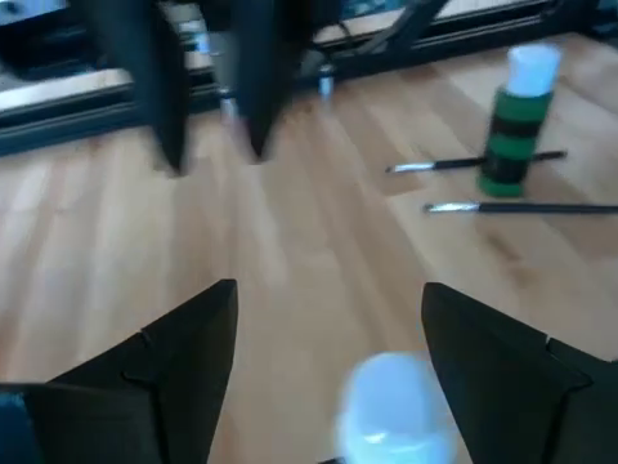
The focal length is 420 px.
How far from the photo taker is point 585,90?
401 millimetres

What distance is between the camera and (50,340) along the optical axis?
0.832 ft

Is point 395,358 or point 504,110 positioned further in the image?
point 504,110

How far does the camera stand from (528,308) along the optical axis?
24.0cm

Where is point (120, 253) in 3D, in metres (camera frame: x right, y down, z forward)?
(-0.141, 0.016, 0.305)

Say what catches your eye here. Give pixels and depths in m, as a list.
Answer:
- green bottle (518,123): 0.266 m
- tiny white-capped bottle (389,406): 0.111 m

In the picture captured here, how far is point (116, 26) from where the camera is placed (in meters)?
0.11

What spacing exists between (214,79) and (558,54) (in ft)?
1.13

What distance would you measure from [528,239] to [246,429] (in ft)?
0.69

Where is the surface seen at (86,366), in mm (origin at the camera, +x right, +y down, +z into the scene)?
(-34, 21, 63)

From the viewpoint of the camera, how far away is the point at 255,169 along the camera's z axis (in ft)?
1.19

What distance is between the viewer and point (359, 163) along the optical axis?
1.165 feet

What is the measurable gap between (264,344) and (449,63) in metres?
0.39

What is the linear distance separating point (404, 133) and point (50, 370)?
1.071ft

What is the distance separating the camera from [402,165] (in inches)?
13.50

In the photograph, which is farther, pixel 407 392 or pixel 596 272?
pixel 596 272

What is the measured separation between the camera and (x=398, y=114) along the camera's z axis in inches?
15.98

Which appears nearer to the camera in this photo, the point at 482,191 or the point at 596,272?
the point at 596,272
